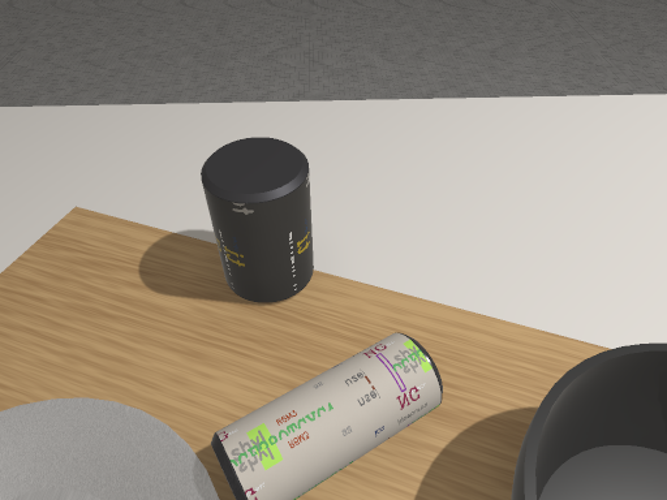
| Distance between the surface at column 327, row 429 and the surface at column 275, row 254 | 131 mm |
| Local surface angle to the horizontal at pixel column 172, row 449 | 25 deg |
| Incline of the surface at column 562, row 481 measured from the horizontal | 0 deg |
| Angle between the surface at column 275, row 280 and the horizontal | 90 deg |
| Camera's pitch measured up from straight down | 45 deg |
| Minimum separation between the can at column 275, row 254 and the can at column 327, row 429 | 86 mm |
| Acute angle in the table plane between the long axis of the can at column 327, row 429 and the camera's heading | 58 deg |
